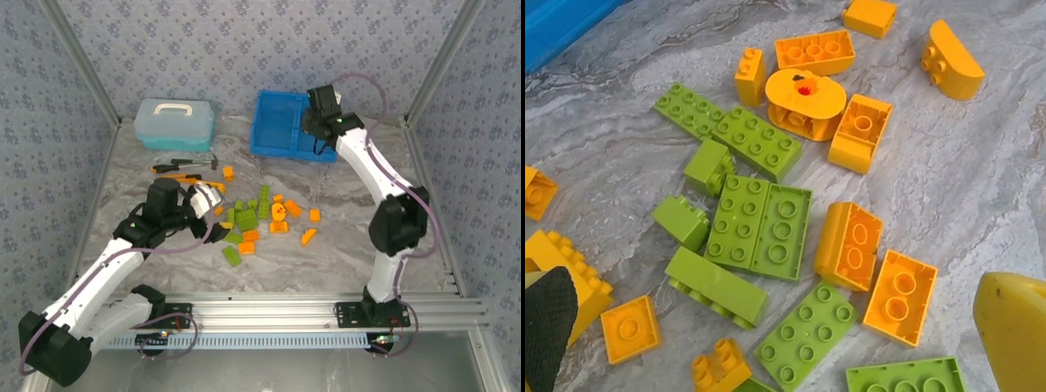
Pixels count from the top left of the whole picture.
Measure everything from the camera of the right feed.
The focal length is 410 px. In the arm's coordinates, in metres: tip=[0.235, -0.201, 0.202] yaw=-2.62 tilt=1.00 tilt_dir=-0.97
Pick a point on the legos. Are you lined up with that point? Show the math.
Legos: pixel (761, 222)
Going straight down, the gripper lands at: (806, 355)
Error right in the image ~ -0.027 m
Error up in the image ~ 0.082 m
Image right, in the arm's axes = (cos(yaw), sin(yaw)) = (cos(-2.62), sin(-2.62)) = (-0.867, -0.498)
Image up, in the arm's axes = (-sin(yaw), cos(yaw)) = (0.498, -0.867)
Move = error right * image right + error up * image up = -0.027 * (-0.867, -0.498) + 0.082 * (0.498, -0.867) = (0.064, -0.058) m
Target = tip + move = (0.235, -0.201) + (0.064, -0.058) = (0.299, -0.259) m
Length of the move = sqrt(0.064**2 + (-0.058)**2) = 0.086 m
Lined up (within 0.02 m)? 0.086 >= 0.02, so no
